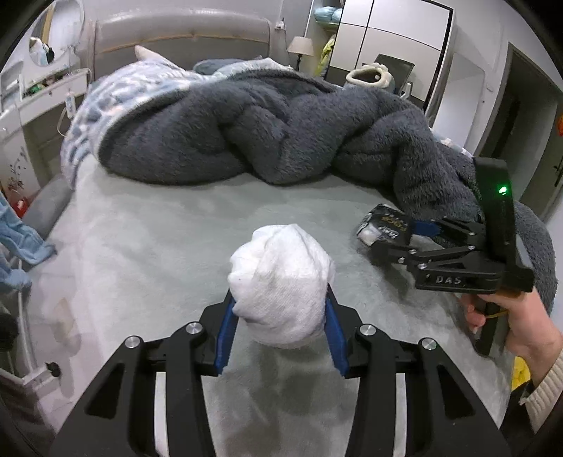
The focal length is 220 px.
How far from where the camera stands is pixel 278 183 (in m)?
0.30

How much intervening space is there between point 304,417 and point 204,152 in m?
0.29

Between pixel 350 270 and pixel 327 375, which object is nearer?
pixel 327 375

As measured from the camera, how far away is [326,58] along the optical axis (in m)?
1.78

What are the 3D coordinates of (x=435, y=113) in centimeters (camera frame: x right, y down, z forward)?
(154.5, -118.1, 148.1)

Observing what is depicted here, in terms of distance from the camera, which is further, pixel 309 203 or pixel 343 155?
pixel 343 155

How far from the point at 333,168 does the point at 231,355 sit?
0.32 meters

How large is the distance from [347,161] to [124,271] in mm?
326

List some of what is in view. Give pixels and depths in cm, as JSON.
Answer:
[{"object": "pale bed sheet", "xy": [147, 239], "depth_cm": 19.9}, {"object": "white cloth wad", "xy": [281, 281], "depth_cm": 9.8}]

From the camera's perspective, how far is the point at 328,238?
0.24 m

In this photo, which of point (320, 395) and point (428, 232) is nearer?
point (320, 395)

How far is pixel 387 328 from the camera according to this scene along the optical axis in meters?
0.17

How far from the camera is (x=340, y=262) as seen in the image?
0.707 ft

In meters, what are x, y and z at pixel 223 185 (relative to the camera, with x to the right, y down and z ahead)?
(-0.076, -0.064, 0.280)

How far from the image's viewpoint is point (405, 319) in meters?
0.17

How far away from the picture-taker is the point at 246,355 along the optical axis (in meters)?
0.14

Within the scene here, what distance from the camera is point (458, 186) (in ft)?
0.84

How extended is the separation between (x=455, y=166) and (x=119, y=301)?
53.4cm
